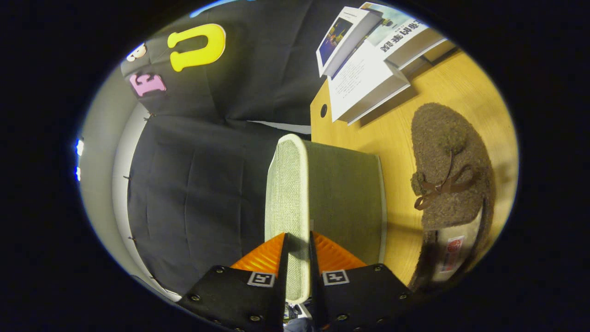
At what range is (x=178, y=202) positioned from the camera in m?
0.737

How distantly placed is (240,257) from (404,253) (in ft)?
3.043

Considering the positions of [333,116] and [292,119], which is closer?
[333,116]

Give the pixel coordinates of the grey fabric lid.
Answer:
(295, 184)

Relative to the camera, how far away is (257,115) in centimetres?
89.8

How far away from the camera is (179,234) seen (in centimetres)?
67.3

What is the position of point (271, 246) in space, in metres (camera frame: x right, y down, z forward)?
(-0.024, 0.071, 0.111)

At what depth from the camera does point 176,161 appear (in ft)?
2.601

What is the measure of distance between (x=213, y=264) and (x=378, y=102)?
116.2cm

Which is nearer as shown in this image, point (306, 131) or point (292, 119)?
point (292, 119)

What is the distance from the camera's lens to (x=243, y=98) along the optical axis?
2.331 ft

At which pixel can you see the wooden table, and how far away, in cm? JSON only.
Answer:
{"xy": [392, 133], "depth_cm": 21.9}

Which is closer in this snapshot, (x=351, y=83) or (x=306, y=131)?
(x=351, y=83)

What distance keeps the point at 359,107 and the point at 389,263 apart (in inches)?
11.77

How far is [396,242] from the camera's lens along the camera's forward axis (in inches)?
6.88

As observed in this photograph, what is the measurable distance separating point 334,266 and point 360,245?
0.133 m

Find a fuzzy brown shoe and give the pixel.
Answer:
[449, 170]

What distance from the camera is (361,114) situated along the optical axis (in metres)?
0.234

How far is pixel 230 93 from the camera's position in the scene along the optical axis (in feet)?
2.138

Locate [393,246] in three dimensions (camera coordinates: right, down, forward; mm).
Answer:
(148, 135, 178)
